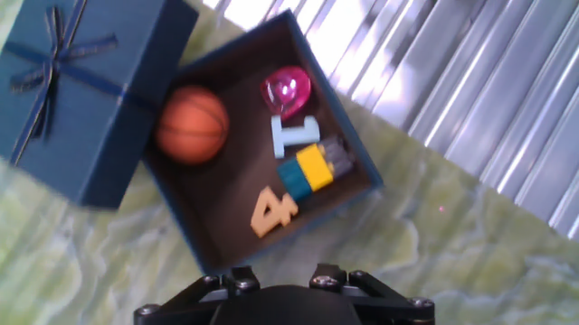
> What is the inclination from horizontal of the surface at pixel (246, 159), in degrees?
1
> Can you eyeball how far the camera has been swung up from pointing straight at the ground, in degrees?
3
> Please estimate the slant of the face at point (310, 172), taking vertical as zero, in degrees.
82
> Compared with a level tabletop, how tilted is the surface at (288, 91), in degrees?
13
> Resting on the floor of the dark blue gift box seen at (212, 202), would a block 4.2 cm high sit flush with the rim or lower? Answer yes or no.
Yes.
